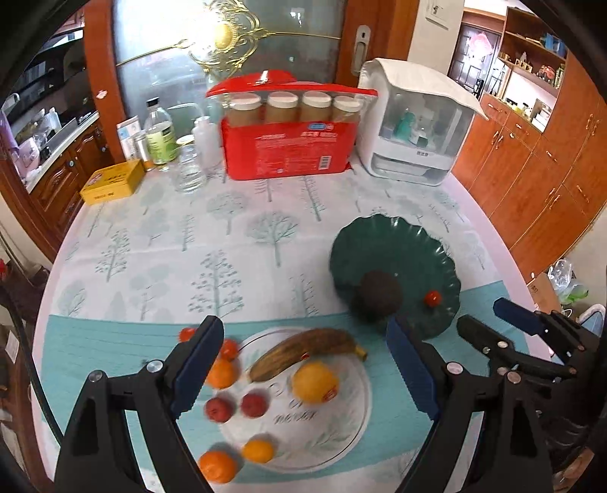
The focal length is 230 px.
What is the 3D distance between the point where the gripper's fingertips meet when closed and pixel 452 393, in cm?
9.1

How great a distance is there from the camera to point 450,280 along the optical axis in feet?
1.166

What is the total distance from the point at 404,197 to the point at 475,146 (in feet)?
6.188

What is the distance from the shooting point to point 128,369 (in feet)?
0.790

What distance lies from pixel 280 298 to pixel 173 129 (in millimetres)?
496

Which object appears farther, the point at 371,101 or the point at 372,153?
the point at 372,153

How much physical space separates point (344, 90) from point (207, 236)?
38.4 centimetres

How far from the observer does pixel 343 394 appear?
0.863 ft

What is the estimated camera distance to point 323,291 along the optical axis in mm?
352

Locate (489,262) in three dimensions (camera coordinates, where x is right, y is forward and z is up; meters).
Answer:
(0.440, 0.418, -0.013)

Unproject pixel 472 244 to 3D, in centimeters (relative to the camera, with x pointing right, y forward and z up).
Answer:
(40.3, 44.6, 3.0)

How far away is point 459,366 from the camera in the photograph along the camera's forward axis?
0.222 ft

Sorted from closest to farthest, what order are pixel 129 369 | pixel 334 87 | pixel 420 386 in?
pixel 420 386 → pixel 129 369 → pixel 334 87

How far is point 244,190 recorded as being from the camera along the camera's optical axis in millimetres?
472

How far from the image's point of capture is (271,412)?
9.57 inches

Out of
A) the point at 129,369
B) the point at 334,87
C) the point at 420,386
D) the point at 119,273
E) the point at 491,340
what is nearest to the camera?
the point at 420,386

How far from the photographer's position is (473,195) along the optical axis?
1698 millimetres

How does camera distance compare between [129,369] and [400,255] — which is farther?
[400,255]

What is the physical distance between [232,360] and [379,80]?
58.4cm

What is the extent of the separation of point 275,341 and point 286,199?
0.284m

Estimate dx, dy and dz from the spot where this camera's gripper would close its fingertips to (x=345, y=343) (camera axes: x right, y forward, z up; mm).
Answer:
(56, 151, -76)

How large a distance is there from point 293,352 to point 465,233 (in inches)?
19.04

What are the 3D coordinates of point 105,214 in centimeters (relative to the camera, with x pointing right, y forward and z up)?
(-47.8, 40.9, 10.4)

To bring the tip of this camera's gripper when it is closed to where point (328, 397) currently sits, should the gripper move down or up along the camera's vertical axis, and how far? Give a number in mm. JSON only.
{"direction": "down", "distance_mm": 123}

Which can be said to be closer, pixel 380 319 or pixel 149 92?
pixel 380 319

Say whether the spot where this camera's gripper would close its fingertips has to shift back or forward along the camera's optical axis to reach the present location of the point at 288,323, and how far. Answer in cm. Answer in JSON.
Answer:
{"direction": "forward", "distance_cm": 18.7}

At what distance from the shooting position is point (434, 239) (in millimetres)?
402
